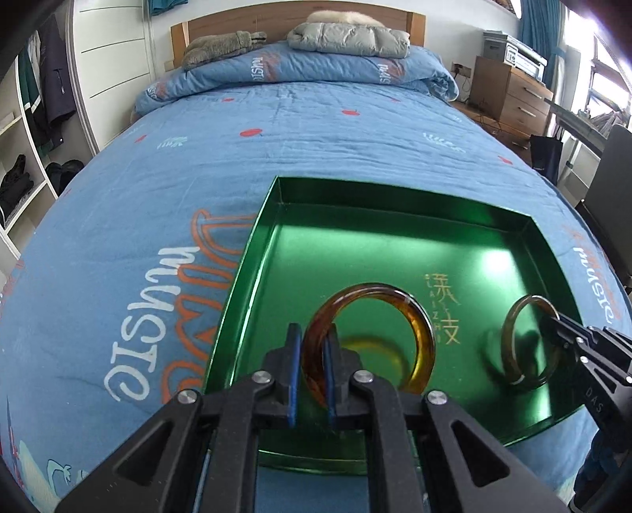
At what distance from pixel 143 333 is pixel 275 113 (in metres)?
0.515

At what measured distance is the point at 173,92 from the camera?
75.0 cm

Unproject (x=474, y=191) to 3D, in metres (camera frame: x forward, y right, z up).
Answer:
(0.282, 0.233, 0.108)

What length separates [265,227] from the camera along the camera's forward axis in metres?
0.195

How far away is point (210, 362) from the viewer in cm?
10.8

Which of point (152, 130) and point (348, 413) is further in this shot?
point (152, 130)

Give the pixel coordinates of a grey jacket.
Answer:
(348, 40)

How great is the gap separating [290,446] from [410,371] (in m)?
0.083

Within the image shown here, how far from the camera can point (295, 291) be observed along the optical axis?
174mm

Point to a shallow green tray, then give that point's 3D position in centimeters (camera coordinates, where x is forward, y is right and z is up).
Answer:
(395,205), at (22.1, 8.0, 5.8)

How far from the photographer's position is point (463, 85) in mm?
1085

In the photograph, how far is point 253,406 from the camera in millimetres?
62

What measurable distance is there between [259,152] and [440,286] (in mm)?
298

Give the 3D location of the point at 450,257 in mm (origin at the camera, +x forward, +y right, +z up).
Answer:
(193, 123, 7)

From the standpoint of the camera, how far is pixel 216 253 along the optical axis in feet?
0.650

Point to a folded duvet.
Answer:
(308,67)

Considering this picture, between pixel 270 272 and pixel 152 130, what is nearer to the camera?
pixel 270 272

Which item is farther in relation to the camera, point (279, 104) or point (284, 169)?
point (279, 104)

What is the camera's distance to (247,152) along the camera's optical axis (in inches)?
12.93

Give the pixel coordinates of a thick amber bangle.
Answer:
(423,328)

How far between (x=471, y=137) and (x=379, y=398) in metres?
0.677
